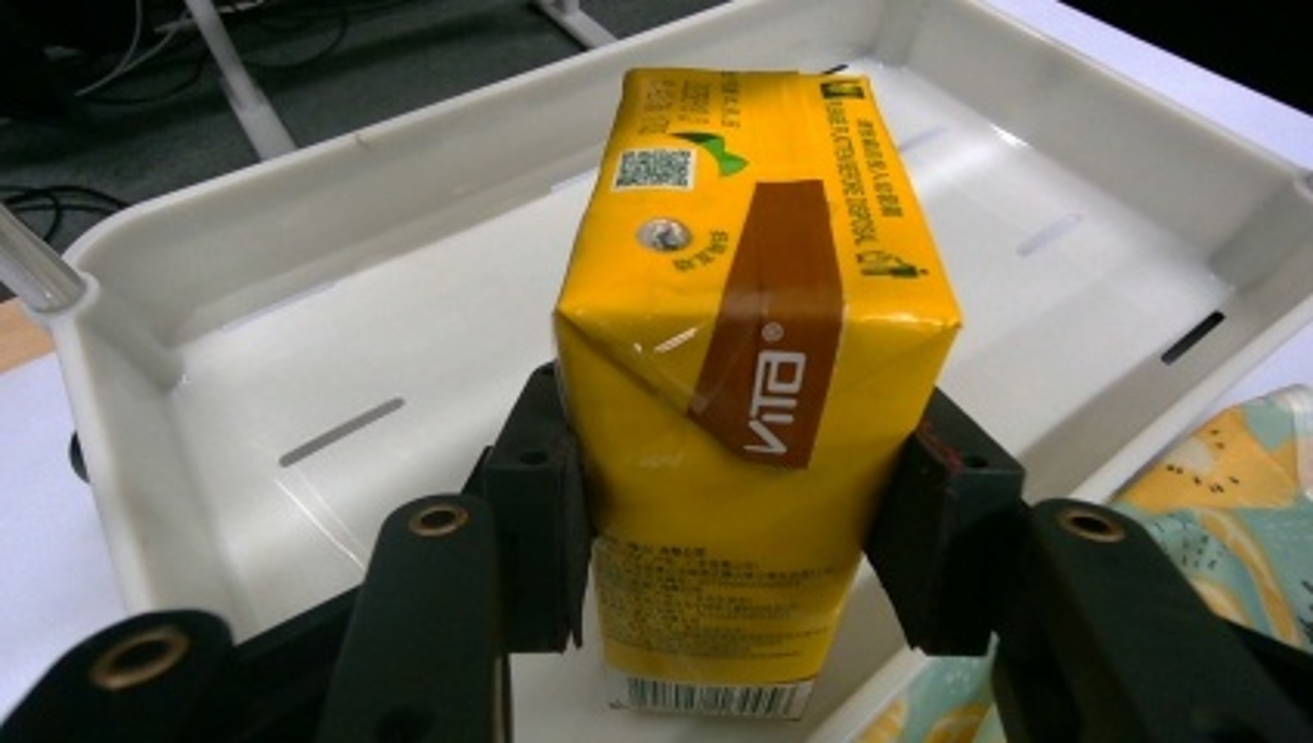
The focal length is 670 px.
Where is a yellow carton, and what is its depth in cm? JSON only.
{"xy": [760, 320], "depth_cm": 6.8}
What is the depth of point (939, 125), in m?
0.27
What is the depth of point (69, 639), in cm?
18.9
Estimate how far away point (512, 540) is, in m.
0.07
